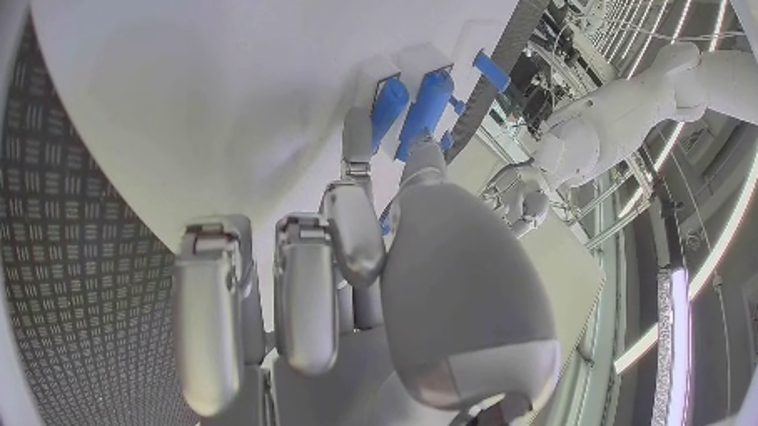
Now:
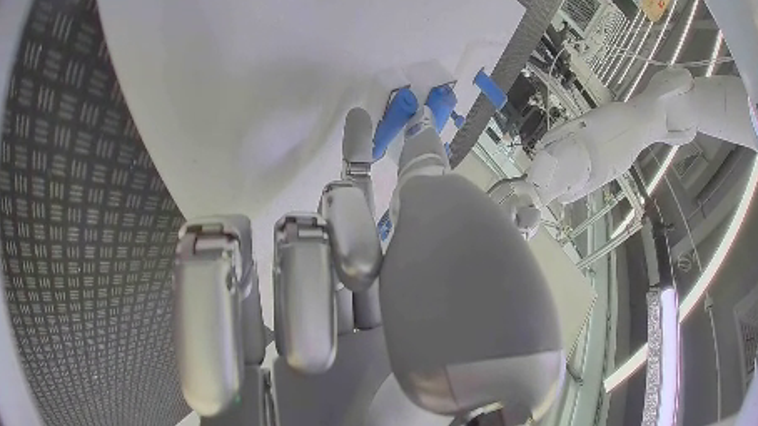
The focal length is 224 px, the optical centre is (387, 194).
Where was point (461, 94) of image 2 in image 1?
[459, 78]
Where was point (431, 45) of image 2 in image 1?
[423, 27]
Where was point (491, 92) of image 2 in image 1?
[493, 74]
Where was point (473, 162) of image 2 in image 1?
[477, 147]
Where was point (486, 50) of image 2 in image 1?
[485, 30]
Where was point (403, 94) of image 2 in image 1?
[391, 84]
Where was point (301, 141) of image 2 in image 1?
[281, 146]
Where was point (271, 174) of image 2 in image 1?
[252, 185]
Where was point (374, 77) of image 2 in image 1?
[359, 67]
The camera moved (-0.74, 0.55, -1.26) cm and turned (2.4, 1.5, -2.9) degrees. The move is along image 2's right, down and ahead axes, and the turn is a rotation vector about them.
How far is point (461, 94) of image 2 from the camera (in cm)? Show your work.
Match in image 1: (459, 78)
Lens distortion: too large to triangulate
Depth by eye: about 25.3 cm
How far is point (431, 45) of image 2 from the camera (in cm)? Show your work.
Match in image 1: (423, 27)
Lens distortion: too large to triangulate
Depth by eye: about 14.5 cm
